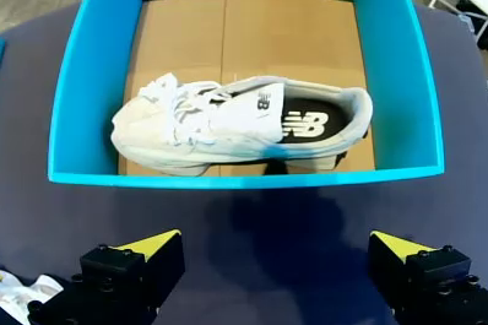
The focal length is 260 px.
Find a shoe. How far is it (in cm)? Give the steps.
Pixel: (179, 129)
Edges: (240, 162), (242, 81)
Size in the image = √((242 - 240)² + (162 - 81)²) = 81 px
Physical size ≈ 7.6 cm
Depth = focal length × physical size / size in the image = 260 × 7.6 / 81 = 24.4 cm
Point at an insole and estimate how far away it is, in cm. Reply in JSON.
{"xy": [310, 122], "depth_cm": 28.8}
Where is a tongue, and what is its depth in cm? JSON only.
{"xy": [250, 113], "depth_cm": 21.7}
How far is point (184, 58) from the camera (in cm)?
33.6
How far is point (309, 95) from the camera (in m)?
0.274
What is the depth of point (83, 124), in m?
0.224
